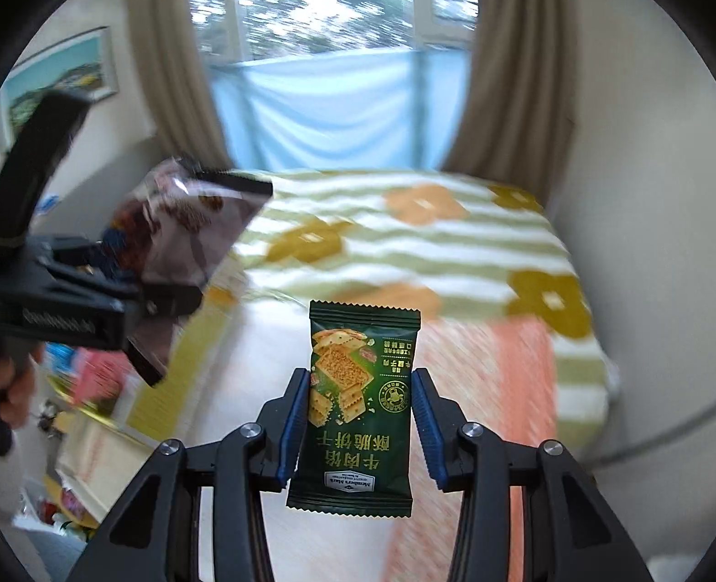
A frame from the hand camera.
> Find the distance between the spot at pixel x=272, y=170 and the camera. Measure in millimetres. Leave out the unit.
1518
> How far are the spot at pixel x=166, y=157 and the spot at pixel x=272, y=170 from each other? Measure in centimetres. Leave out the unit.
68.3
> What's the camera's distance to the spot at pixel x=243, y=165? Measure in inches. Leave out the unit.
58.8
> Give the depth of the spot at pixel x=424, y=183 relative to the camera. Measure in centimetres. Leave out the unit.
103.9
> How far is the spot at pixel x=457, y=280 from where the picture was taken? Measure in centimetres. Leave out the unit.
69.3
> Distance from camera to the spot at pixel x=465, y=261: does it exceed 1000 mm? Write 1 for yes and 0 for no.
0
